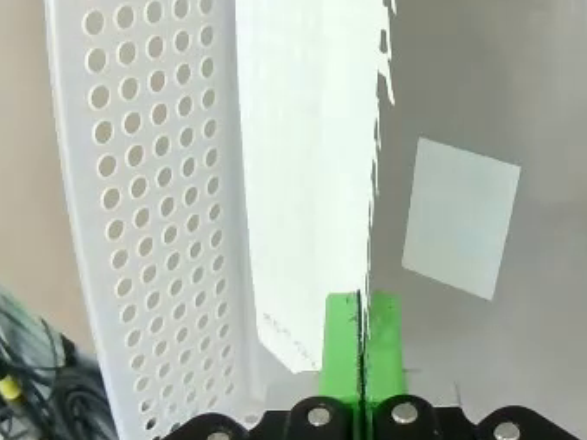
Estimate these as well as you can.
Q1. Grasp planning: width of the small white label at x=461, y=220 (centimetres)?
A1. The width across the small white label at x=461, y=220 works out to 3.4 cm.

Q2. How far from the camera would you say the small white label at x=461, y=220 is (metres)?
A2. The camera sees the small white label at x=461, y=220 at a depth of 0.205 m.

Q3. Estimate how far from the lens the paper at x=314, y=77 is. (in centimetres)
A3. Seen from the camera, the paper at x=314, y=77 lies at a depth of 20.9 cm.

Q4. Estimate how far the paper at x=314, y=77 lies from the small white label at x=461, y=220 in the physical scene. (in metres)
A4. In the real scene, the small white label at x=461, y=220 and the paper at x=314, y=77 are separated by 0.068 m, point to point.

